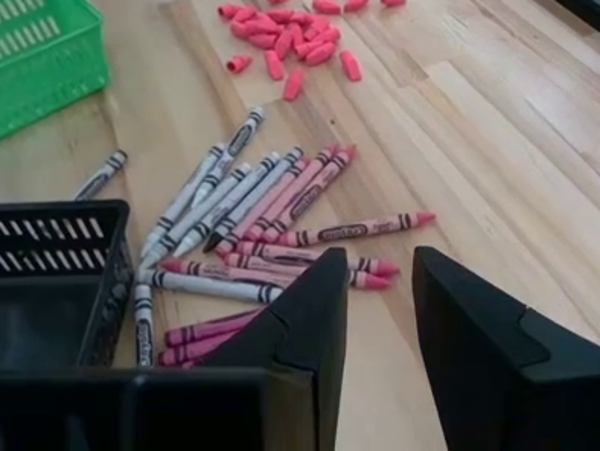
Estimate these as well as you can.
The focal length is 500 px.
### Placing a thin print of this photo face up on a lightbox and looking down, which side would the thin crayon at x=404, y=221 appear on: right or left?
right

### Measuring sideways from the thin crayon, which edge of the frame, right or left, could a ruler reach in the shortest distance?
right

